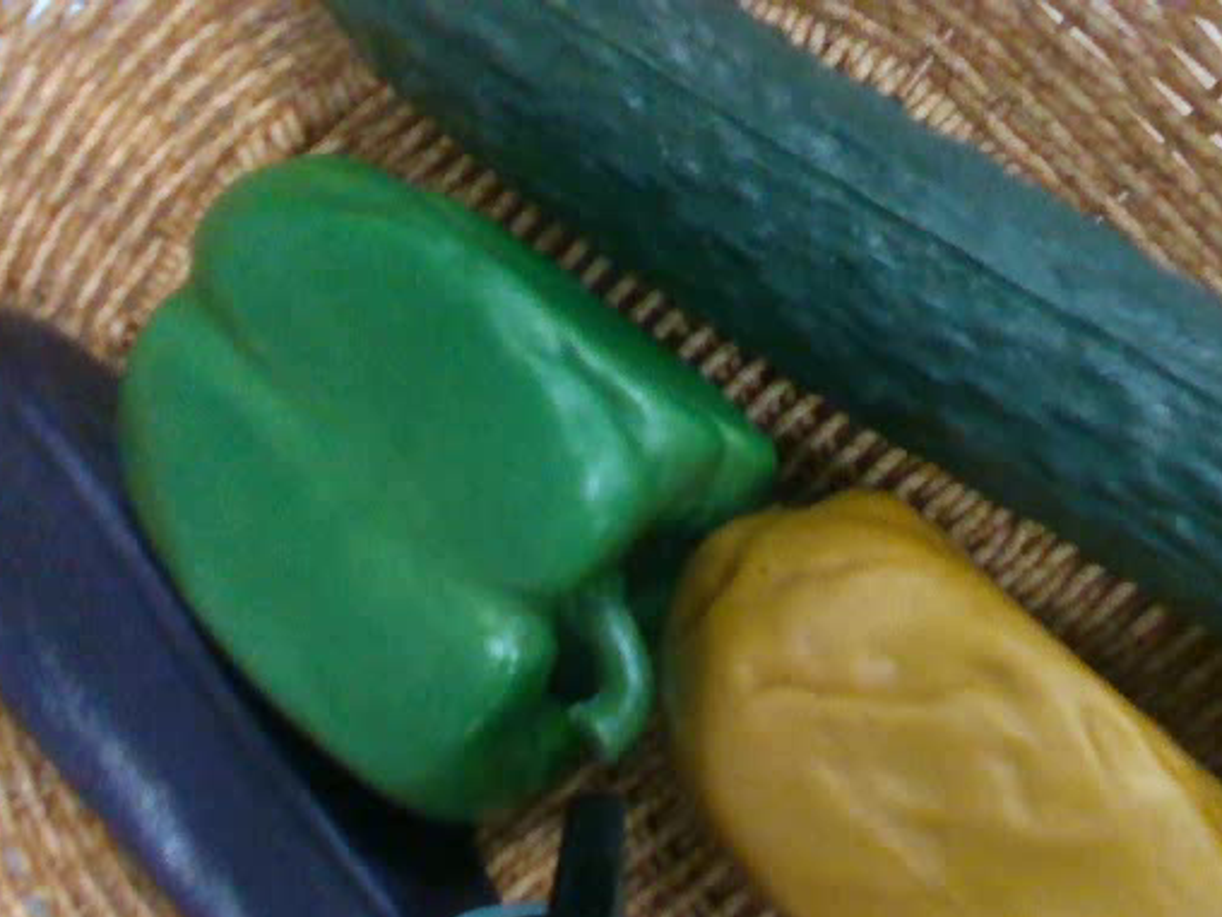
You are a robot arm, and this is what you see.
**Question:** Given the long cucumber and the dark purple aubergine, return the one farther from the camera. Answer in a sentence.
**Answer:** From the camera's viewpoint, the farther of the long cucumber and the dark purple aubergine is the dark purple aubergine.

**Question:** Planning a pinch grasp: is the green bell pepper narrower than the 13 cm finger gap?
**Answer:** Yes.

**Question:** Depth to the lumpy yellow-orange vegetable, please. Give it in cm. Answer in a sentence.
**Answer:** The camera is separated from the lumpy yellow-orange vegetable by 16.5 cm.

